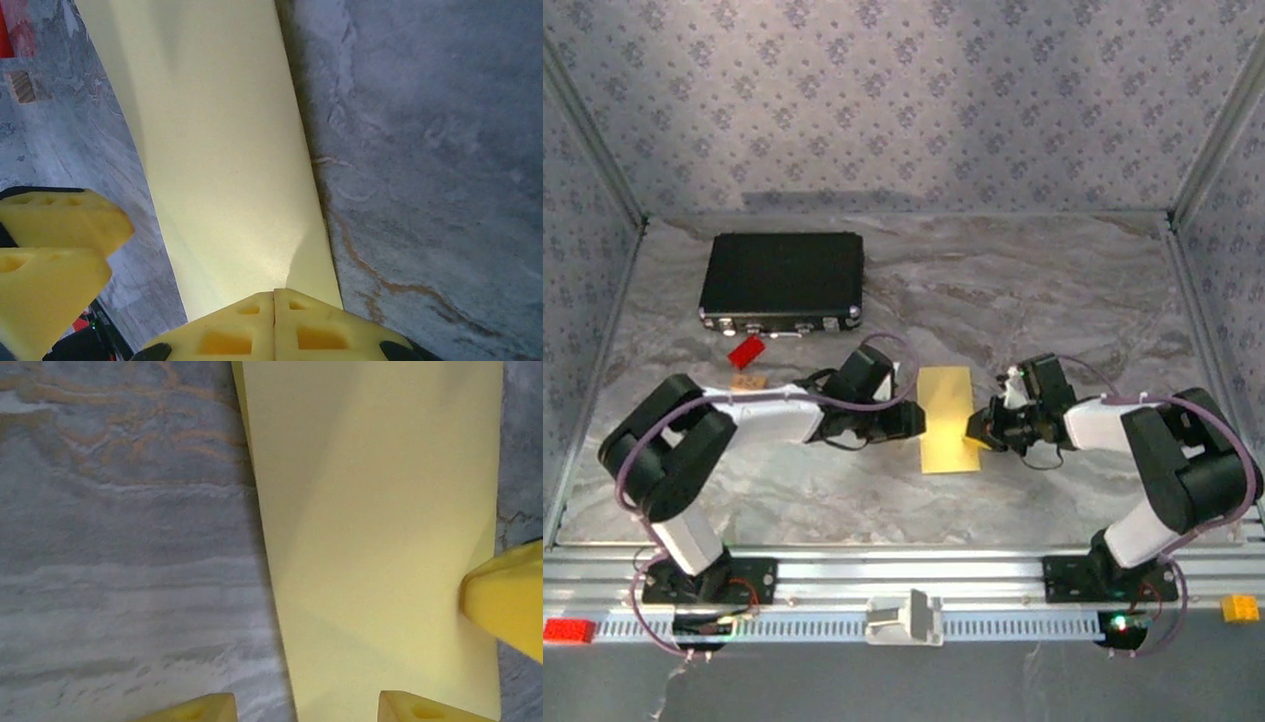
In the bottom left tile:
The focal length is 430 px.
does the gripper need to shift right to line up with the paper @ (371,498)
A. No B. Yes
B

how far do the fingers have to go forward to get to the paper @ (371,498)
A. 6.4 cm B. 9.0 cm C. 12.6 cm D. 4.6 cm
D

